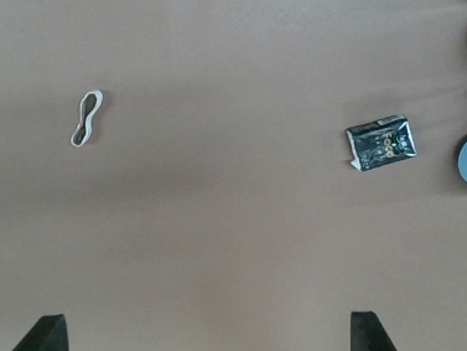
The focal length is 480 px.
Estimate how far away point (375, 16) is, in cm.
57.9
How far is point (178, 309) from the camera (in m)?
0.68
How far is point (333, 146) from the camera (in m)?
0.62
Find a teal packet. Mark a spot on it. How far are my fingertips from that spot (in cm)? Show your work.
Where the fingertips would meet: pixel (210, 321), depth: about 16.4 cm
Teal packet: pixel (383, 142), depth: about 59.8 cm
Ahead = object depth - fingertip depth = 59.8 - 16.4 = 43.4 cm
Right of the fingertips: about 18.7 cm
Down from the fingertips: about -6.6 cm
Total distance = sqrt(ahead^2 + right^2 + down^2) = sqrt(43.4^2 + 18.7^2 + (-6.6)^2) = 47.7 cm
